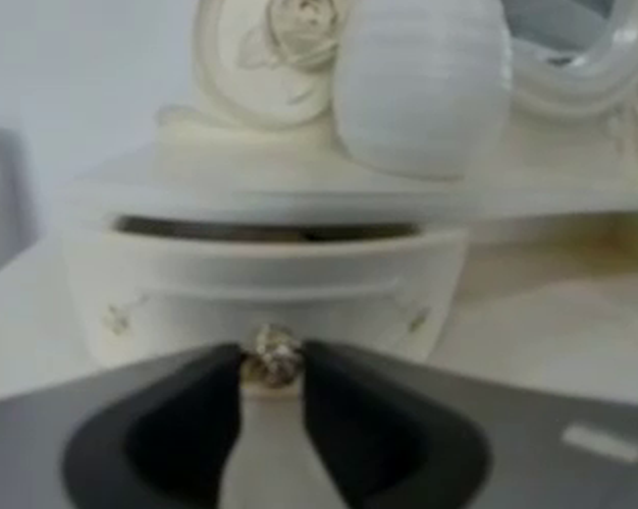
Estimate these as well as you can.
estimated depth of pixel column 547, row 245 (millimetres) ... 314
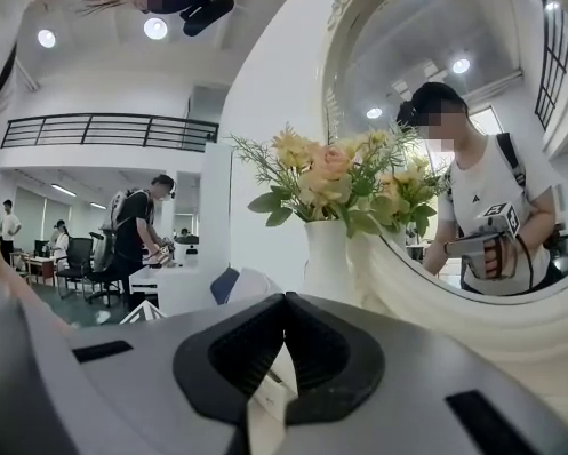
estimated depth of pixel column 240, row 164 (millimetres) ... 1202
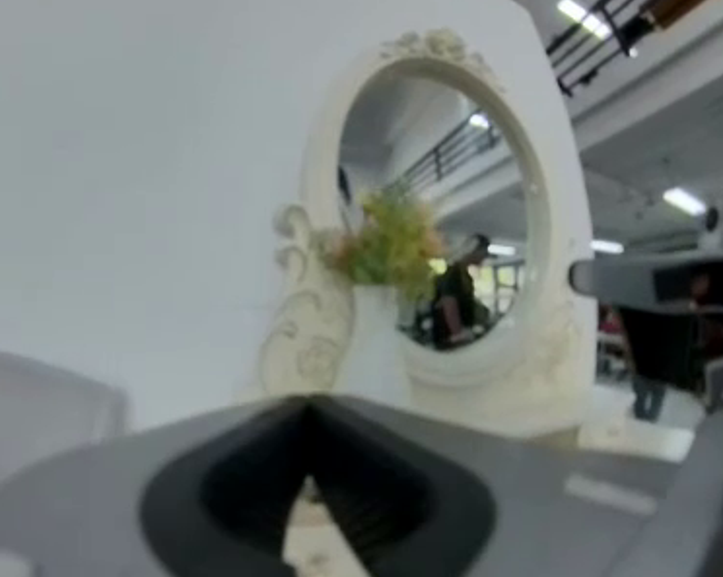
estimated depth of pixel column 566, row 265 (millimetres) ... 579
